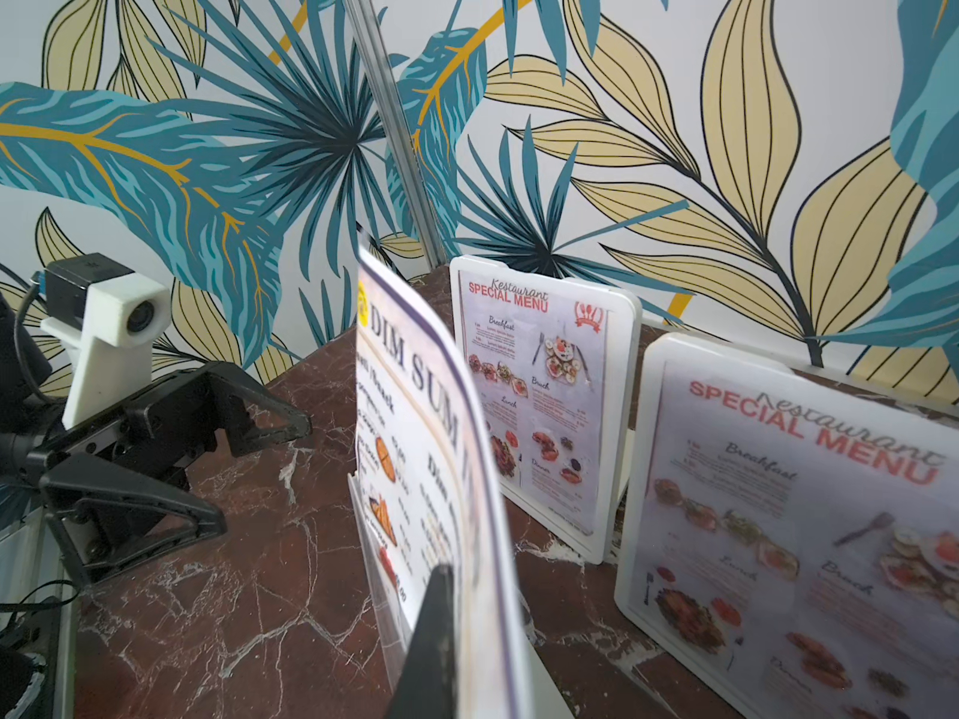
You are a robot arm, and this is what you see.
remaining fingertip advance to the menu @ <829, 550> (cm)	6.2
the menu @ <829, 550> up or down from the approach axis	down
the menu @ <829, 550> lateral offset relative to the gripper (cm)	16.6 right
